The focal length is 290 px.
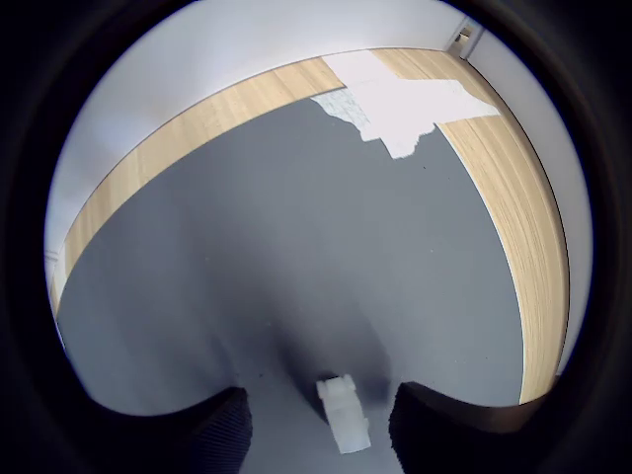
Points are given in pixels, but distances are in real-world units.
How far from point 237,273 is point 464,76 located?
181 millimetres

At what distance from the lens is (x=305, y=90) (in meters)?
0.105

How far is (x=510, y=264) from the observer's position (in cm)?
9.9

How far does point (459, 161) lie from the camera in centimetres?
10.4

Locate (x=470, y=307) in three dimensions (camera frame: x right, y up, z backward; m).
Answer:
(0.062, -0.026, -0.094)

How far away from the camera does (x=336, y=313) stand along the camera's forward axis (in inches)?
3.59

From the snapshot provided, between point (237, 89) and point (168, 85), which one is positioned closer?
point (168, 85)

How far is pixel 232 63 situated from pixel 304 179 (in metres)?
0.067

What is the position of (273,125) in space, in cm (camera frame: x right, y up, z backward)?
(-1.8, 4.7, -10.1)

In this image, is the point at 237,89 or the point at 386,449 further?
the point at 237,89

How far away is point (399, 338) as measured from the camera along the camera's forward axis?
0.298ft

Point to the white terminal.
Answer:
(342,413)

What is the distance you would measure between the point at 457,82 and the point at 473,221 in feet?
0.317

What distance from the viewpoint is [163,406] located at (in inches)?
3.07

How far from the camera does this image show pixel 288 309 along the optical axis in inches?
3.56

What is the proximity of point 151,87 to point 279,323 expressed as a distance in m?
0.110

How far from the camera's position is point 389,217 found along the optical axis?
0.097 metres
